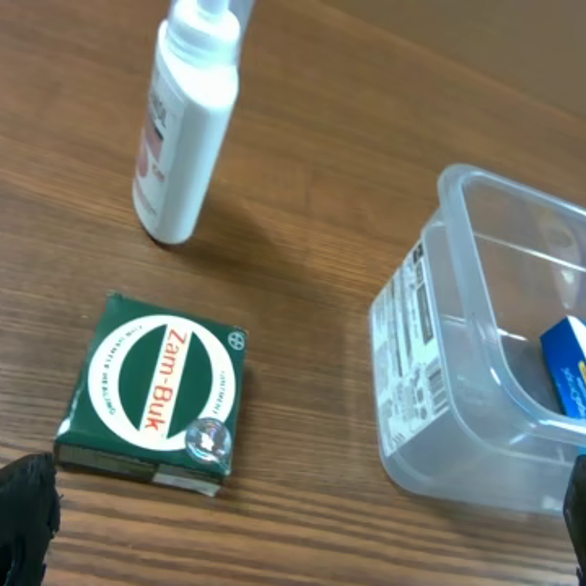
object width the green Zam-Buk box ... 59 mm.
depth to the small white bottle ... 207 mm.
